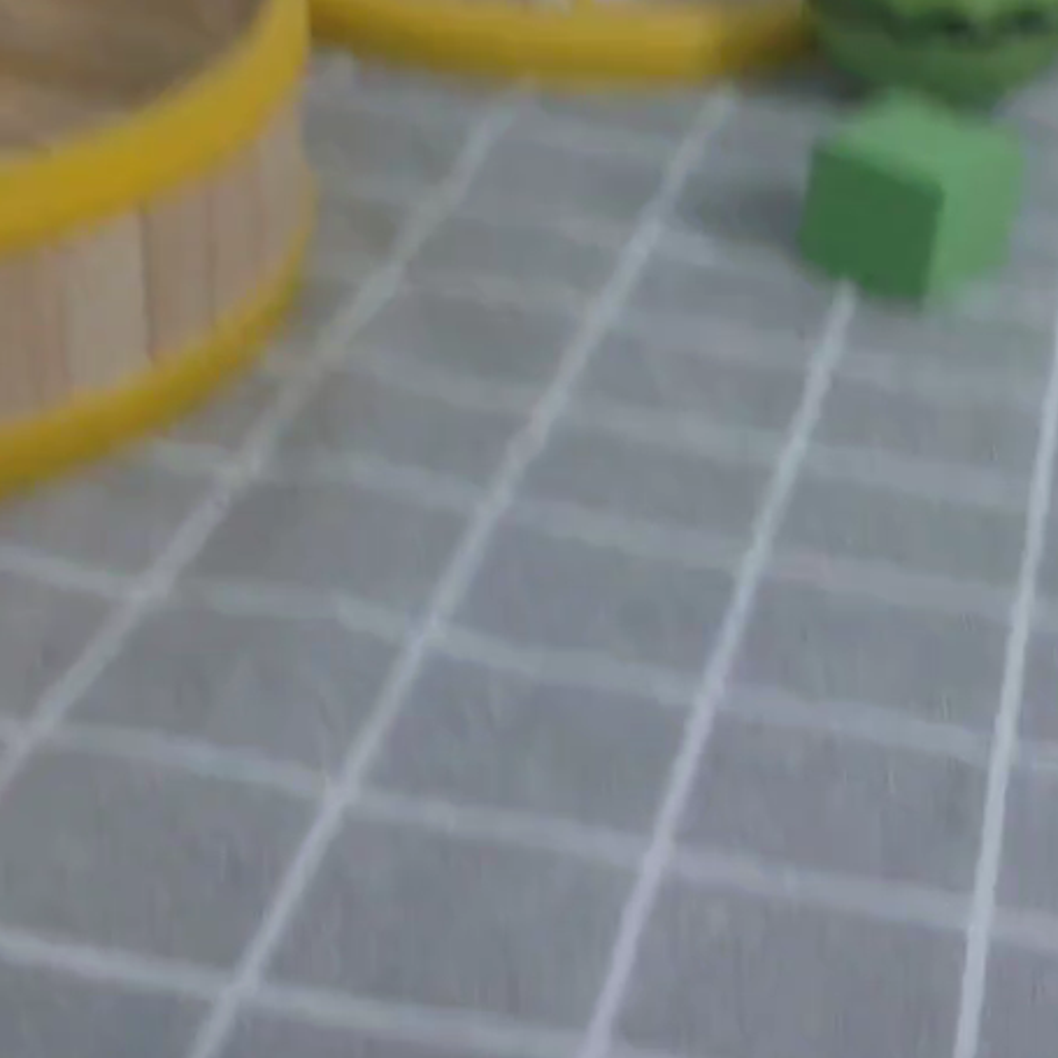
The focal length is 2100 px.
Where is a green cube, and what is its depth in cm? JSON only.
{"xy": [917, 173], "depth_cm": 46.4}
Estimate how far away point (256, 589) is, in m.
0.366
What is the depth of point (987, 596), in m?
0.384
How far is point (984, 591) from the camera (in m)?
0.385
